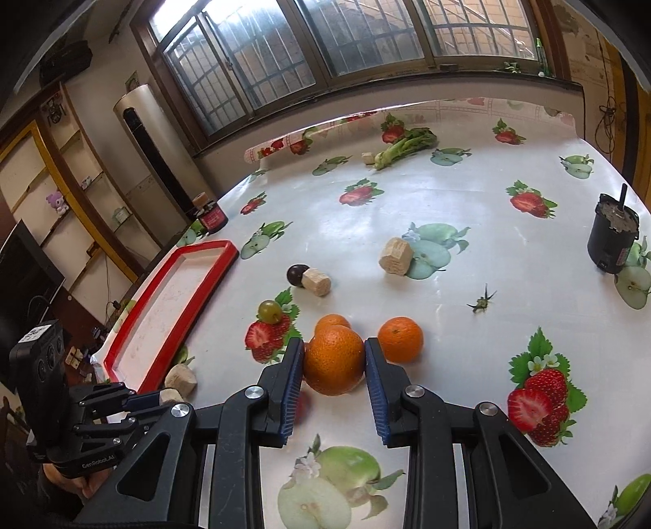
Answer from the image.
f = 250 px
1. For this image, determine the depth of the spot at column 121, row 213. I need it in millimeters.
The camera is 1475 millimeters from the spot at column 121, row 213.
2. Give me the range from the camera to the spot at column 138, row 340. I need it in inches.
Roughly 13.8 inches from the viewpoint.
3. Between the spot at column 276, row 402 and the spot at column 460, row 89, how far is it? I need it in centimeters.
It's about 133.9 centimeters.
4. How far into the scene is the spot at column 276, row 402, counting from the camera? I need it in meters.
I'd say 0.076 meters.
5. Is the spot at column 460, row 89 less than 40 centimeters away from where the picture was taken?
No
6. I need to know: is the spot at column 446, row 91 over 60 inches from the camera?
No
